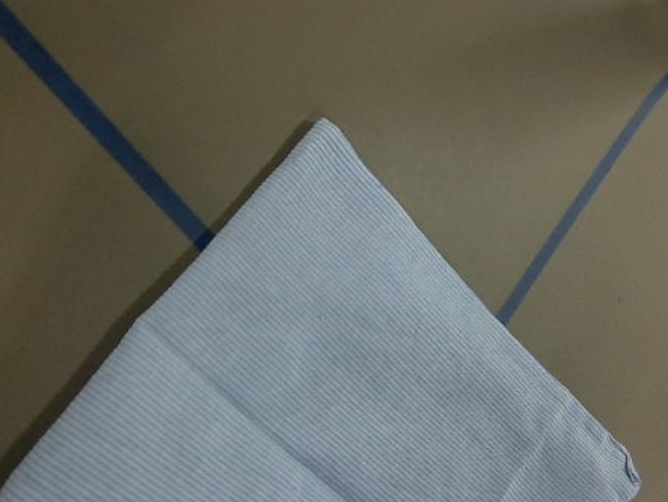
(1) depth from camera for the spot at (x=198, y=454)
A) 65.5 cm
B) 133.9 cm
C) 15.6 cm
D) 32.0 cm
Solution: D)
(2) What is the distance between the camera and the spot at (x=52, y=296)?
A) 14.5 cm
B) 28.9 cm
Solution: B)
(3) Can you see whether the spot at (x=460, y=251) or the spot at (x=174, y=166) is farther from the camera?
A) the spot at (x=460, y=251)
B) the spot at (x=174, y=166)
Solution: A)
